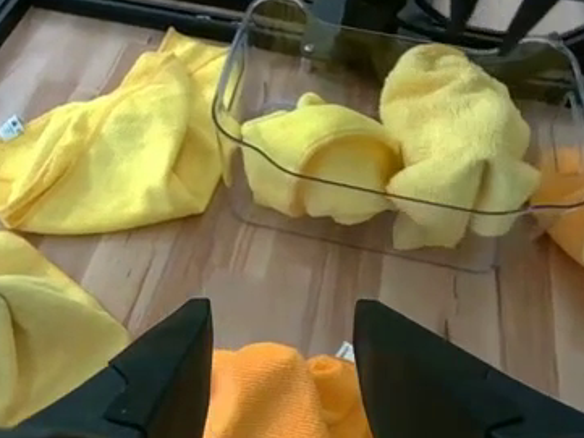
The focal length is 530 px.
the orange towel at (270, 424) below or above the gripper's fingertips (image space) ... below
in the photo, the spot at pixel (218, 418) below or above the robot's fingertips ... below
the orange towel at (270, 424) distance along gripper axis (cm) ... 13
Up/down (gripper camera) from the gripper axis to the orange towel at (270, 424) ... down
